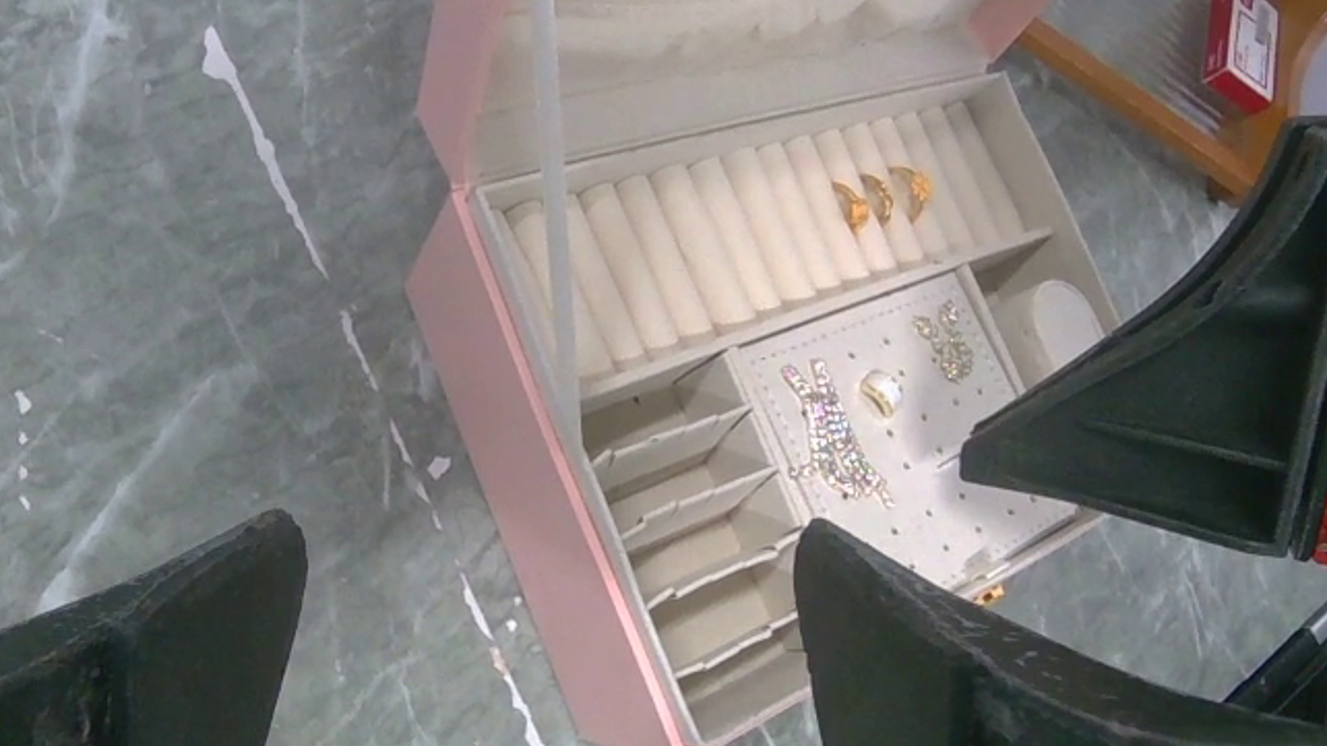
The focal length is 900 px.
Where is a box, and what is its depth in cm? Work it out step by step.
Position in the image: (1239, 75)
Edge pixels: (1207, 43), (1275, 48)
Apparent span = √((1275 - 1207)² + (48 - 43)²) = 68 px
True span ≈ 3.9 cm
Depth = focal length · true span / apparent span = 900 · 3.9 / 68 = 51.6 cm
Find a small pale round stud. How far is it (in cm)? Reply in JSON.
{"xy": [879, 387], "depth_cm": 28.7}
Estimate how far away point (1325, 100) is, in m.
0.584
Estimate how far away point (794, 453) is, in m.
0.272
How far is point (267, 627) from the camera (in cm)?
13.0
